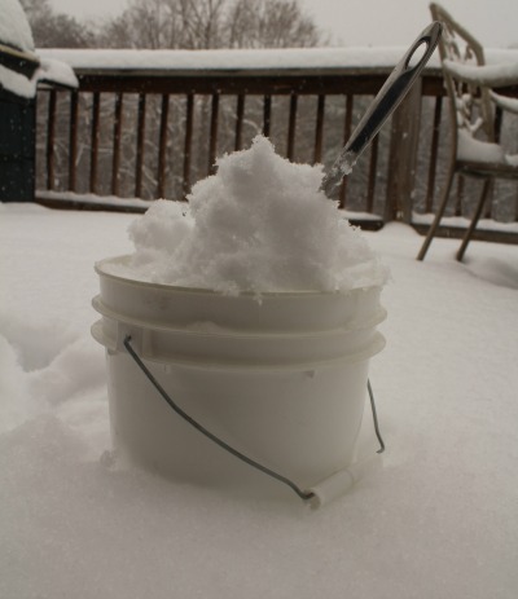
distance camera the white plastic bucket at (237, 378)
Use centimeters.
74.9cm.
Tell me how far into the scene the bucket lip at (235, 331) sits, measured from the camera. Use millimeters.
730mm.
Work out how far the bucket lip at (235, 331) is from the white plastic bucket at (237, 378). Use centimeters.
4.4cm.
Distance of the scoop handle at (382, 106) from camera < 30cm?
Nope.
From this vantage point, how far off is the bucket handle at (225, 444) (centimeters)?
74.9cm.
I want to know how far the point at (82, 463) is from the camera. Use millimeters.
823mm.
